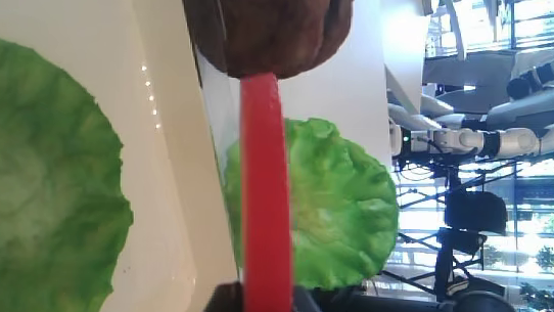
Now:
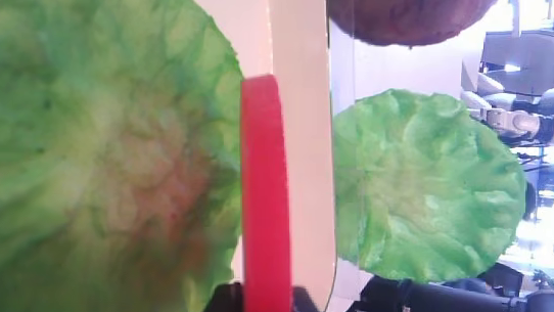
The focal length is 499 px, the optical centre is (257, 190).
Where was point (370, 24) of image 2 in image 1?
[238, 63]
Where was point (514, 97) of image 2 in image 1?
[463, 116]
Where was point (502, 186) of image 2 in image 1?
[377, 194]
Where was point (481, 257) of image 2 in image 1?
[373, 260]
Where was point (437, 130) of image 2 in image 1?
[317, 150]
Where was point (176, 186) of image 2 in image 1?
[38, 212]
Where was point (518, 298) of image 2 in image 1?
[448, 301]
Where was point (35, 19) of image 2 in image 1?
out of view
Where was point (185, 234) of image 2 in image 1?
[53, 253]
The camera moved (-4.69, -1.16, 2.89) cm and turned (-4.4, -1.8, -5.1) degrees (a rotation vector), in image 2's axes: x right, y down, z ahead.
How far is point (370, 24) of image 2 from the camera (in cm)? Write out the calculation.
Same point in image 1: (238, 63)
Lens distortion: small
Corrected for the turn = (238, 63) rotated by (4.4, 1.8, 5.1) degrees = (267, 21)
Parallax in x = 267 − 370 = -103 px
Pixels from centre = 267 − 257 = 10 px
Depth = (focal length × move right − pixels from centre × move ahead) ÷ parallax = (499 × (-4.69) − 10 × 2.89) ÷ (-103) = (-2340.31 − 28.9) ÷ (-103) = -2369.21 ÷ (-103) = 23.0 cm
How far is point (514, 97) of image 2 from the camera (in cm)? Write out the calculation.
Same point in image 1: (463, 116)
Lens distortion: small
Corrected for the turn = (463, 116) rotated by (4.4, 1.8, 5.1) degrees = (492, 95)
Parallax in x = 492 − 514 = -22 px
Pixels from centre = 492 − 257 = 235 px
Depth = (focal length × move right − pixels from centre × move ahead) ÷ parallax = (499 × (-4.69) − 235 × 2.89) ÷ (-22) = (-2340.31 − 679.15) ÷ (-22) = -3019.46 ÷ (-22) = 137.2 cm
